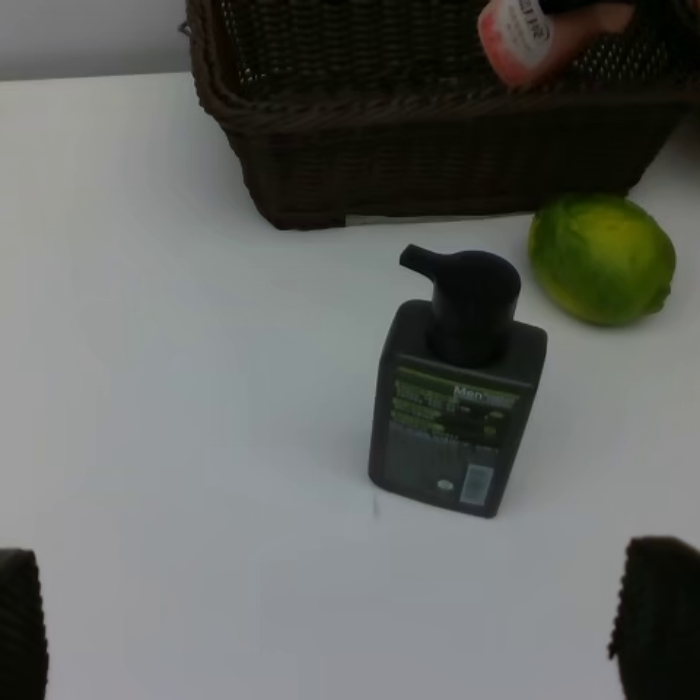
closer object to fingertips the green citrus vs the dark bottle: the dark bottle
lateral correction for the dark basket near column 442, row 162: right
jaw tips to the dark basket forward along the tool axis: 401 mm
